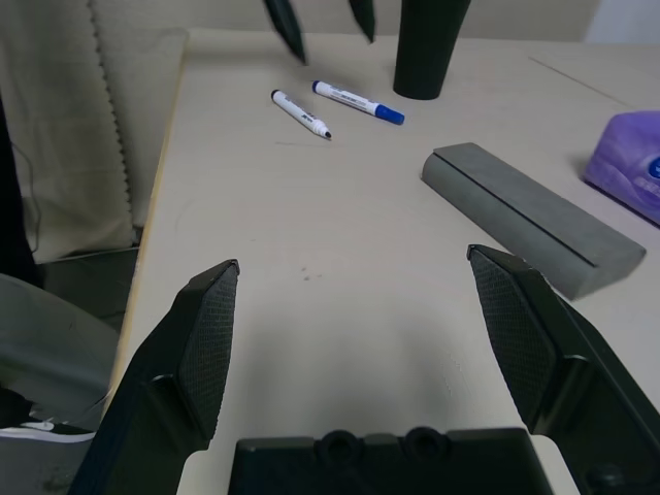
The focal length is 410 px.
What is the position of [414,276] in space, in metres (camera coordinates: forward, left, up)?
(0.254, -0.056, -0.019)

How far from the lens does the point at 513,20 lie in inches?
43.07

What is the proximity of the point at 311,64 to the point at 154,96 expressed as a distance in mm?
694

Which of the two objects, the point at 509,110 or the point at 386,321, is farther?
the point at 509,110

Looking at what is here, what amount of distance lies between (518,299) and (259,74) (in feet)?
1.684

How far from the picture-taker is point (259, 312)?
22.2 centimetres

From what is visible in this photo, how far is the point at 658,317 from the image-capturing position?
0.241 m

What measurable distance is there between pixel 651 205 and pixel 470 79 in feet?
1.150

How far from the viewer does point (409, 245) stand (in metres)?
0.277

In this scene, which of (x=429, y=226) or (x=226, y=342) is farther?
(x=429, y=226)

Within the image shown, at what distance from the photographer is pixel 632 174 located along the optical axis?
12.76 inches

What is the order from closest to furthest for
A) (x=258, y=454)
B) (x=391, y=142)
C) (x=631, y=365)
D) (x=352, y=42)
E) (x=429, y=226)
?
(x=258, y=454), (x=631, y=365), (x=429, y=226), (x=391, y=142), (x=352, y=42)

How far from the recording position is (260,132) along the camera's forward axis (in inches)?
15.59

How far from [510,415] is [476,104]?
0.428 meters

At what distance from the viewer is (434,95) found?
509mm

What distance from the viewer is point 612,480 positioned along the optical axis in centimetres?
6.7

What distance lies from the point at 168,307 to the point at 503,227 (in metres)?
0.221

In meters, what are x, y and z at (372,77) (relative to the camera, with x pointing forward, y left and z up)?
(0.559, -0.067, 0.234)

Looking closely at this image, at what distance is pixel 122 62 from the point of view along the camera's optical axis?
40.37 inches

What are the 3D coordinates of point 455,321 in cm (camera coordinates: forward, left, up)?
(22.8, -7.3, -4.2)

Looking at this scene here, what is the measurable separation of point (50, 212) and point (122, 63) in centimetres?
49.7

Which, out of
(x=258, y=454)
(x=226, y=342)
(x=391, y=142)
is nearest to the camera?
(x=258, y=454)

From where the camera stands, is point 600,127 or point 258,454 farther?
point 600,127
